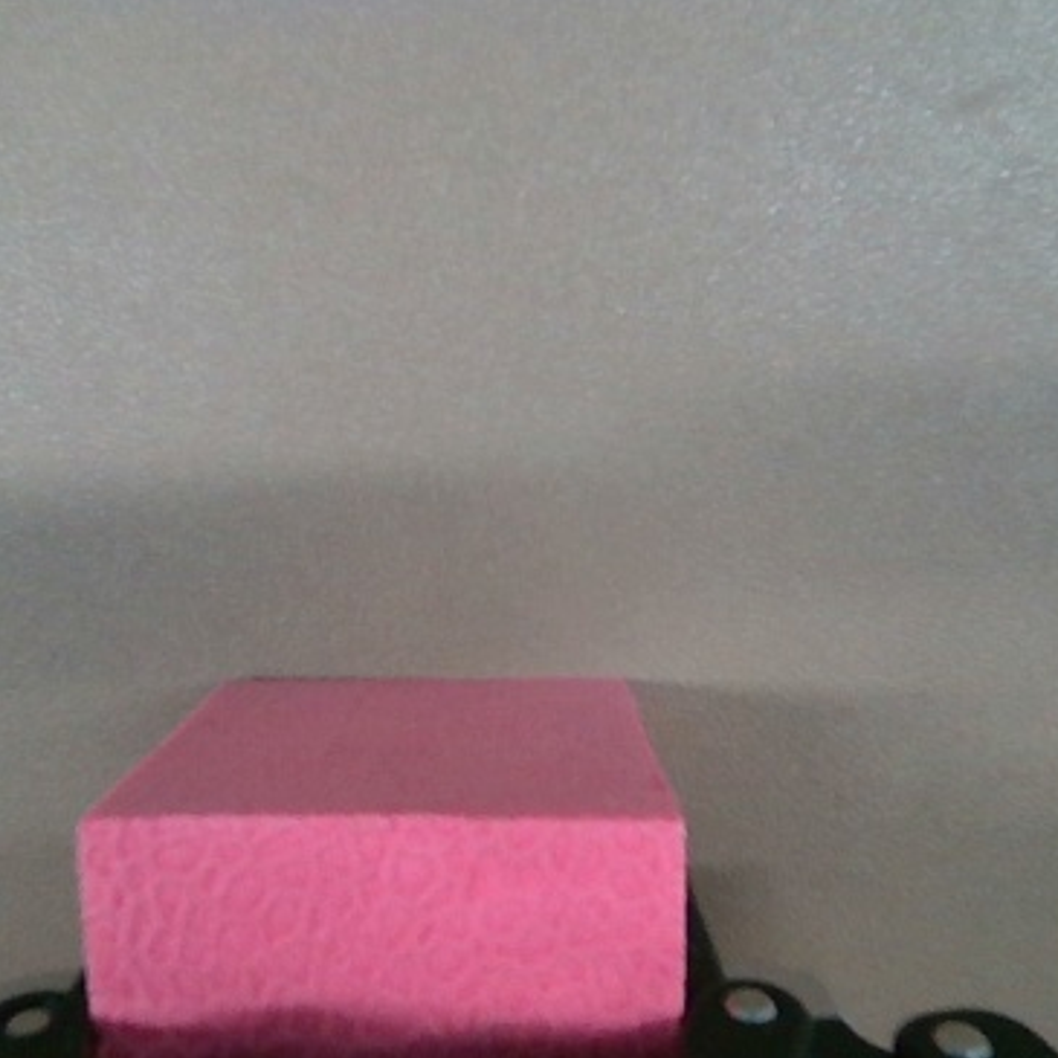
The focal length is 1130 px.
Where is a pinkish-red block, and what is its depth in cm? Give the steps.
Pixel: (386, 905)
Edge pixels: (85, 927), (682, 927)
Apparent size = 682 - 85 = 597 px
True size ≈ 5.8 cm
Depth = focal length * true size / apparent size = 1130 * 5.8 / 597 = 11.0 cm
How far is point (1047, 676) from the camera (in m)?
0.16
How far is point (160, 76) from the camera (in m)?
0.16
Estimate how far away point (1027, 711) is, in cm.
16.0
